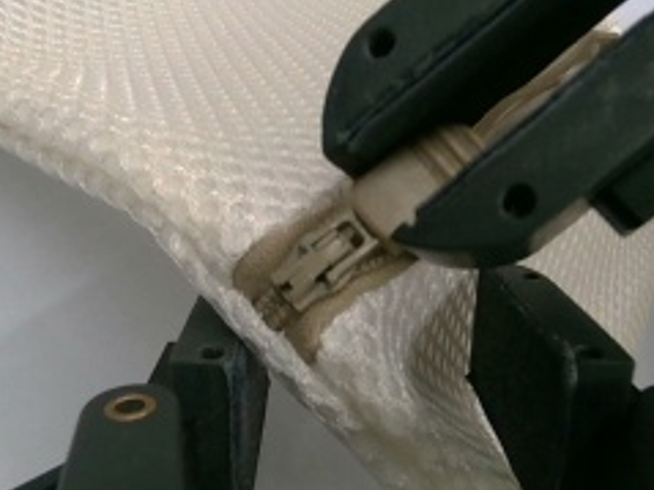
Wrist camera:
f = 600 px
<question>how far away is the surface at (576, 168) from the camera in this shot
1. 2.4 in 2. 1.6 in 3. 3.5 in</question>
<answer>1.</answer>
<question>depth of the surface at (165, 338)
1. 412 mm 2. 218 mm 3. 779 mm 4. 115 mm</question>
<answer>4.</answer>
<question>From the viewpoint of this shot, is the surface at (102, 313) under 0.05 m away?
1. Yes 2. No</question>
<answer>2.</answer>
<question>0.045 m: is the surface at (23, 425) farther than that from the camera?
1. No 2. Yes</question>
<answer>2.</answer>
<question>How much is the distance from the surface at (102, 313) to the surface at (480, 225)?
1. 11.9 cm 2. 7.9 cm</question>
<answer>2.</answer>
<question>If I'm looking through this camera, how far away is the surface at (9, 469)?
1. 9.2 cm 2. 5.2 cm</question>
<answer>1.</answer>
